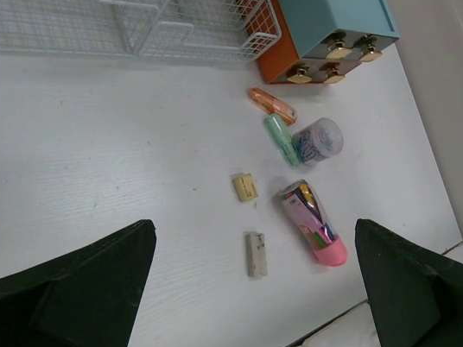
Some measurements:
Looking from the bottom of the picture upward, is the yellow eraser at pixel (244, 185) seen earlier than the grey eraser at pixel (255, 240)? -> no
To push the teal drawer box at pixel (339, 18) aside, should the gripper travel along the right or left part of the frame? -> right
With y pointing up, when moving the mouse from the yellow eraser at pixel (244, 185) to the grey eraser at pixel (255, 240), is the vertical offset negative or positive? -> negative
